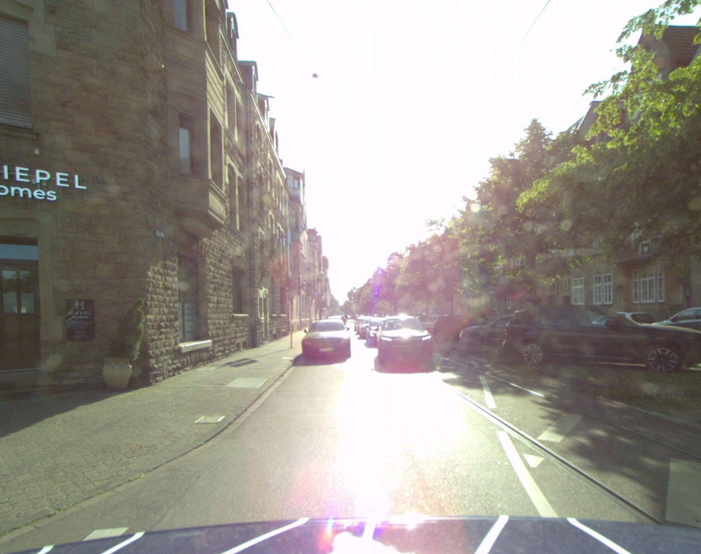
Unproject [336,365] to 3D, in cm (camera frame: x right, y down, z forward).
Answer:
(-45, 308, 1316)

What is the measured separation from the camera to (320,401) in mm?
7570

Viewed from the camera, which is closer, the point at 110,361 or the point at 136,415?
the point at 136,415

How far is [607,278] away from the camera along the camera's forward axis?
25355 mm

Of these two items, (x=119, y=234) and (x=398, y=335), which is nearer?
(x=119, y=234)

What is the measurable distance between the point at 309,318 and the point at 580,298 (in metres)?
31.3

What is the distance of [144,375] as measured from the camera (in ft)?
27.4

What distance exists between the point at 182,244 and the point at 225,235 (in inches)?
162

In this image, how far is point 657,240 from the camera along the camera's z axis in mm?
7942

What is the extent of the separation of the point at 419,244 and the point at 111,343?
59.3ft

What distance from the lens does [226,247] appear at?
1491cm

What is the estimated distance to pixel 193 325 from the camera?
12188mm

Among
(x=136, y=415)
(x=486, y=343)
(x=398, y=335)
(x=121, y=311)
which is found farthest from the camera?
(x=486, y=343)

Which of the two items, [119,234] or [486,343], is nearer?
[119,234]

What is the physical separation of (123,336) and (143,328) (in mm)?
488

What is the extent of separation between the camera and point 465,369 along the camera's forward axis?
1122cm

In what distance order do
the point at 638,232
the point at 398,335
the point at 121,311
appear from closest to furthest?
the point at 638,232, the point at 121,311, the point at 398,335

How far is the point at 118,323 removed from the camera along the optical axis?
8287 millimetres

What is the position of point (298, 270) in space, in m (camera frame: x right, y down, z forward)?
(-4.56, -0.43, 35.50)

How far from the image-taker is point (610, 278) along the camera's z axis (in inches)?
1041

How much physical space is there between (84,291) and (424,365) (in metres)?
9.19

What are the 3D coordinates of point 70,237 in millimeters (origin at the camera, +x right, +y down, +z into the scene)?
(-5455, -726, 8118)

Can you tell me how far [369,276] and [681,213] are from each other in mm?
51375
